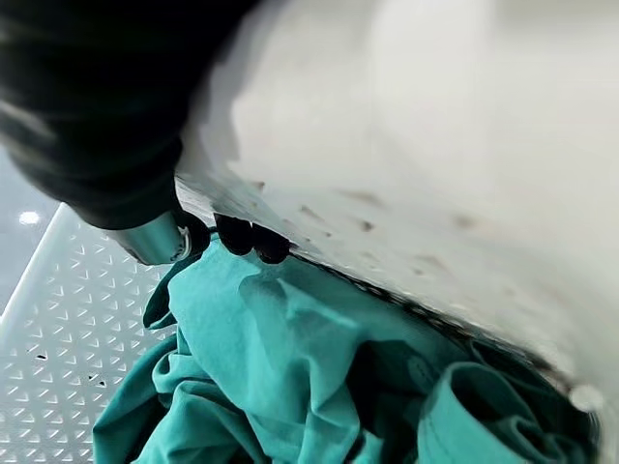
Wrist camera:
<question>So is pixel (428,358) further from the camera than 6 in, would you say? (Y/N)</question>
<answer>N</answer>
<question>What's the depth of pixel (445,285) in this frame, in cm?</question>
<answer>About 8.2 cm</answer>
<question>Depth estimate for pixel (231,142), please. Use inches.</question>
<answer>About 3.0 in</answer>
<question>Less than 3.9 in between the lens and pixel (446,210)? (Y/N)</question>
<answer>Y</answer>
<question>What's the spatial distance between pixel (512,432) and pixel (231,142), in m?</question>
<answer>About 0.115 m</answer>
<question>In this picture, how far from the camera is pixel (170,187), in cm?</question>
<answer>About 9.0 cm</answer>
